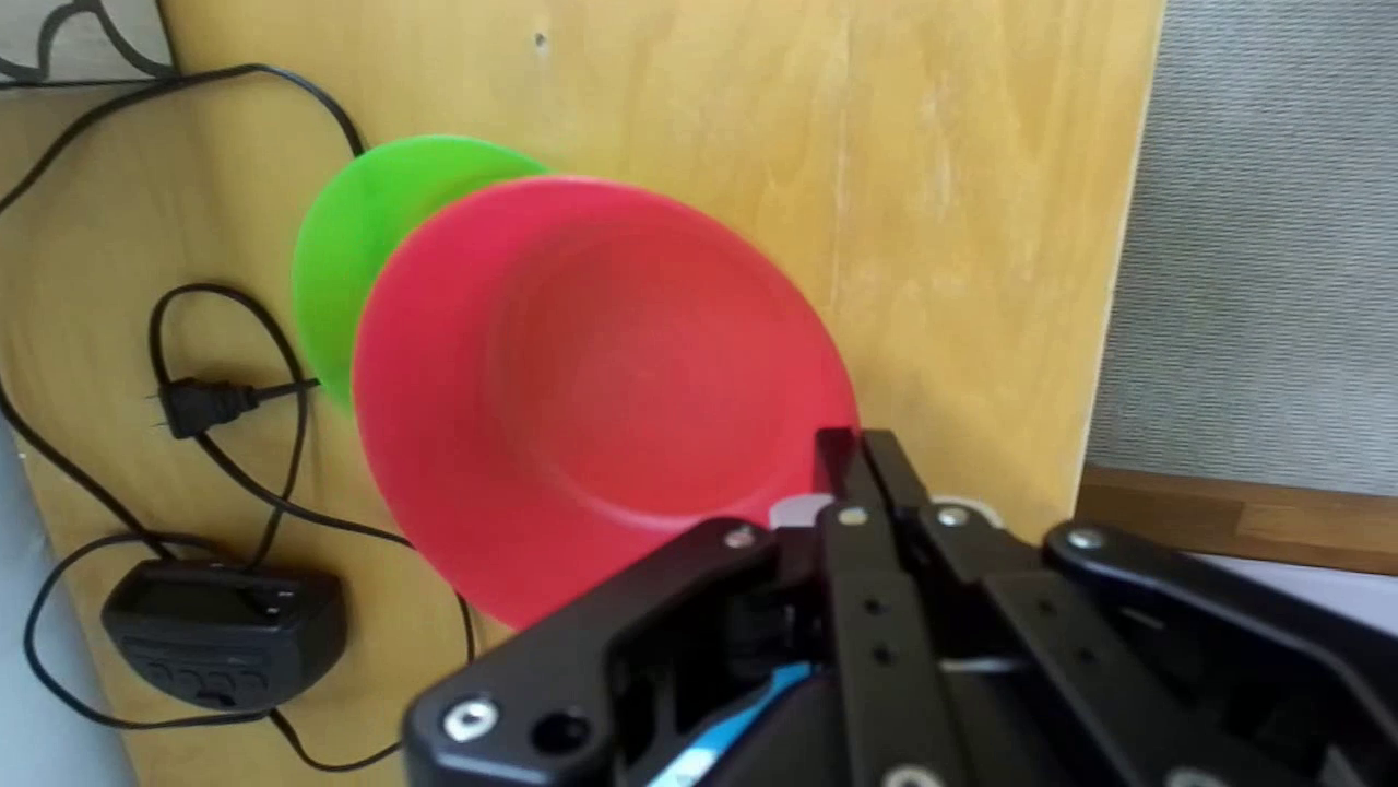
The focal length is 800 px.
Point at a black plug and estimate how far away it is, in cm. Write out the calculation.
Pixel: (201, 402)
Edges: (165, 414), (251, 387)
Size in pixels = √((251 - 165)² + (414 - 387)²) = 90 px
Physical size ≈ 3.9 cm
Distance from the camera = focal length · physical size / size in pixels = 800 · 3.9 / 90 = 34.7 cm
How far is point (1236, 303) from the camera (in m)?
0.965
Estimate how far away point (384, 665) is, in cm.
39.4
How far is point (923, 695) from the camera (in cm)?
8.1
